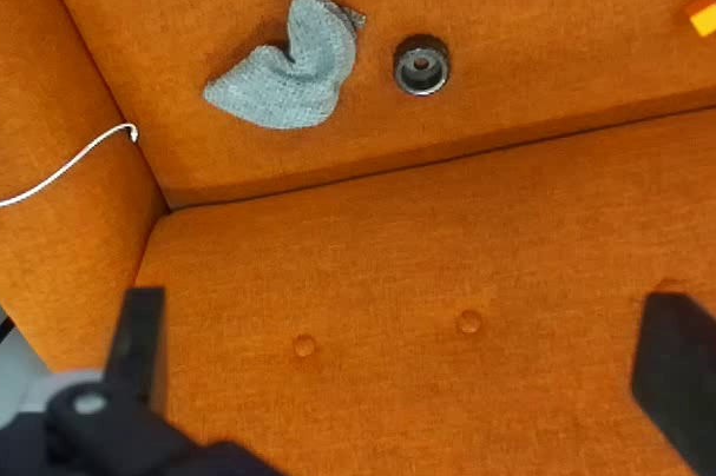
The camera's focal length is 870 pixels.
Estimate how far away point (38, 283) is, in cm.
106.6
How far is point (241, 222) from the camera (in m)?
1.059
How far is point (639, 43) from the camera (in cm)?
90.3
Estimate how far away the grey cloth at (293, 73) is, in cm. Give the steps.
True size ≈ 16.6 cm
Opposite edges: (248, 120), (354, 12)
Size in the image = sqrt((354 - 248)^2 + (120 - 12)^2) = 151 px
Depth = focal length * true size / size in the image = 870 * 16.6 / 151 = 95.6 cm
